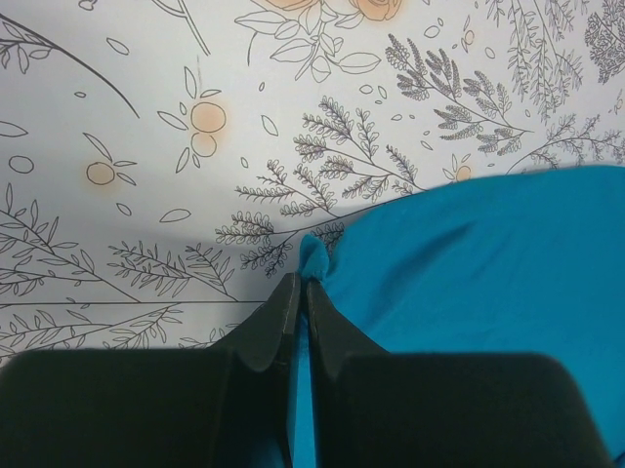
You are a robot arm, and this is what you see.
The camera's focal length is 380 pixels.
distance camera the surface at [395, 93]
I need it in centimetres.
Looks like 17.2 centimetres.
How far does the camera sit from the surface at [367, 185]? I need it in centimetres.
Estimated at 18.1 centimetres.
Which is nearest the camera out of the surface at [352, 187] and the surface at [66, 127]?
The surface at [66, 127], by the look of it.
